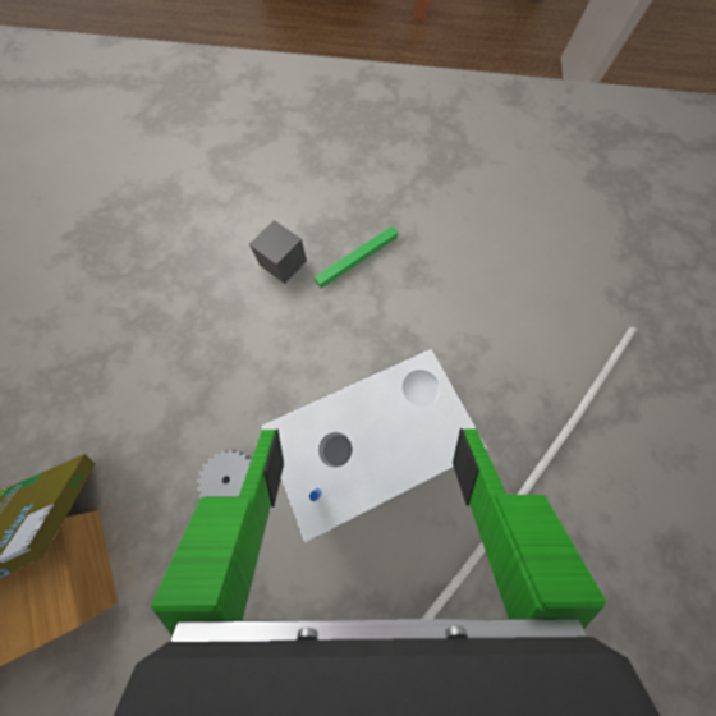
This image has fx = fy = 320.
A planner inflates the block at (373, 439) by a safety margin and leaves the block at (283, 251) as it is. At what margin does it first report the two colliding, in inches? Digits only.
4.8
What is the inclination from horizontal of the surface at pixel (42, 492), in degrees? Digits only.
43
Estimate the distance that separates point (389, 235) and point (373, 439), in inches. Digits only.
7.6
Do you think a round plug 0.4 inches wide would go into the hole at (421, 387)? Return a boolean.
true
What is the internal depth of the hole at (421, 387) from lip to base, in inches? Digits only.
0.2
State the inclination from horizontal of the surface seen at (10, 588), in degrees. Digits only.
0
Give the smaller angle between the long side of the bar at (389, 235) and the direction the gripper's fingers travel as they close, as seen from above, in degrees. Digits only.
37
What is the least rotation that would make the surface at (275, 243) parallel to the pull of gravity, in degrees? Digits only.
90
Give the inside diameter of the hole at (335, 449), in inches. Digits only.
0.7
